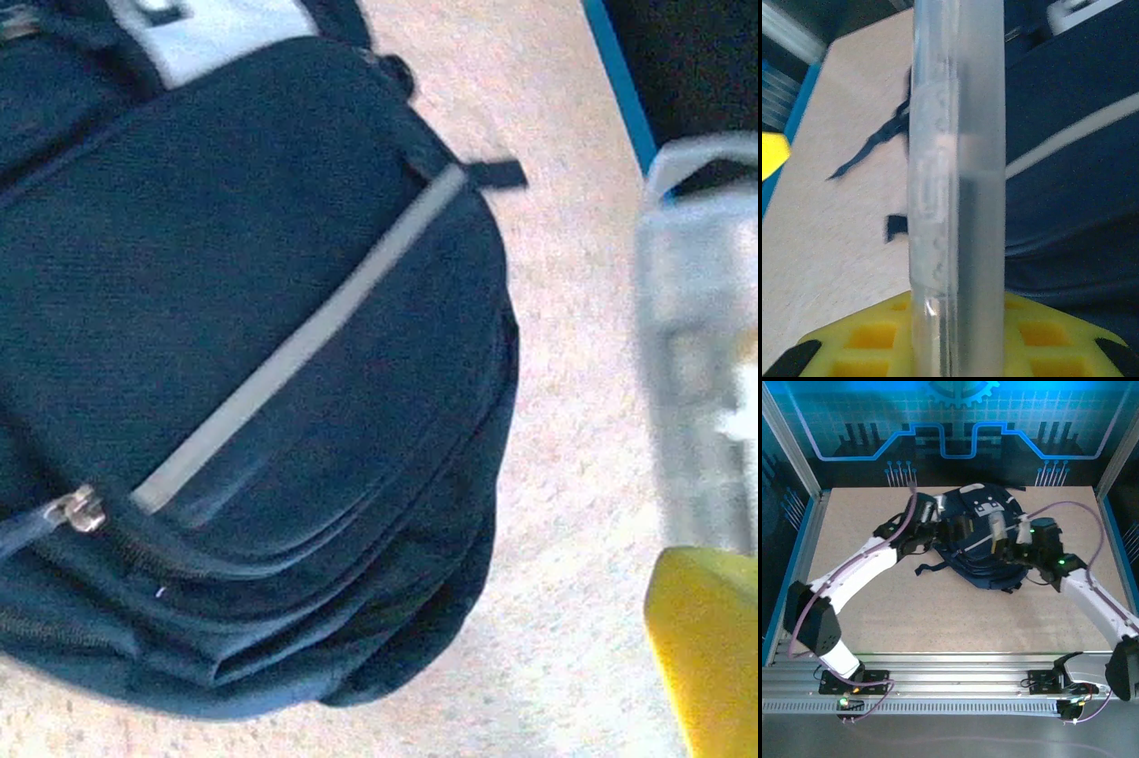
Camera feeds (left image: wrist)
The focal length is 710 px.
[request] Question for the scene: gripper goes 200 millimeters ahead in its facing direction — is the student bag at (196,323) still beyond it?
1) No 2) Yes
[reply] 1
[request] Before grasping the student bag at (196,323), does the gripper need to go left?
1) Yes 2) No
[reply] 1
